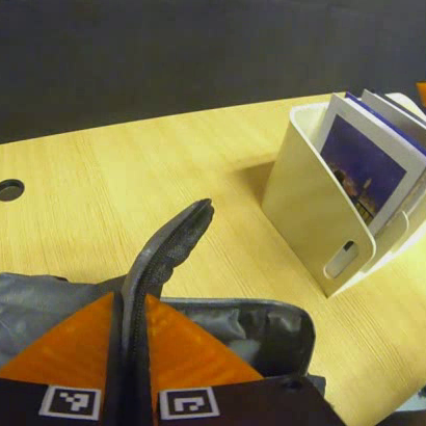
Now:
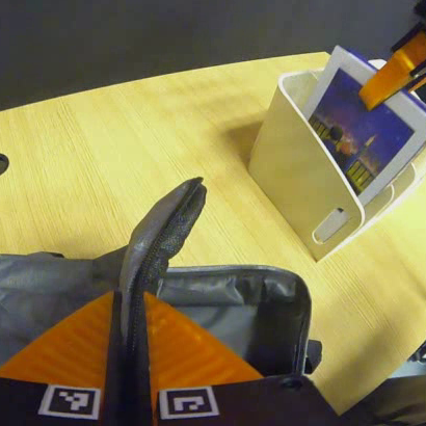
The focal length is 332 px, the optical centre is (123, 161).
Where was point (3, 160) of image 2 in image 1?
[19, 186]
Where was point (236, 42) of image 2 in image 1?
[255, 79]
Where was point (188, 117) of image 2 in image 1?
[204, 155]
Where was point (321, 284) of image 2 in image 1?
[330, 319]
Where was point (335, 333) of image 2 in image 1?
[341, 367]
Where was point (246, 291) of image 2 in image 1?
[249, 325]
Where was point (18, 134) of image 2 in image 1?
[36, 162]
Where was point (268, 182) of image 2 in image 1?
[280, 217]
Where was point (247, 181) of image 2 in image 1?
[260, 218]
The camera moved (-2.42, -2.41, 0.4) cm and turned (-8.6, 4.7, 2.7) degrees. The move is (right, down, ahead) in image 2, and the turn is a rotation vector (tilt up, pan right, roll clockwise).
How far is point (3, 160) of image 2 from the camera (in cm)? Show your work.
In image 1: (19, 186)
Lens distortion: too large to triangulate
Depth ≈ 55.1 cm
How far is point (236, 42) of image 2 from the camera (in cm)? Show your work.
In image 1: (255, 79)
Lens distortion: too large to triangulate
Depth ≈ 71.8 cm
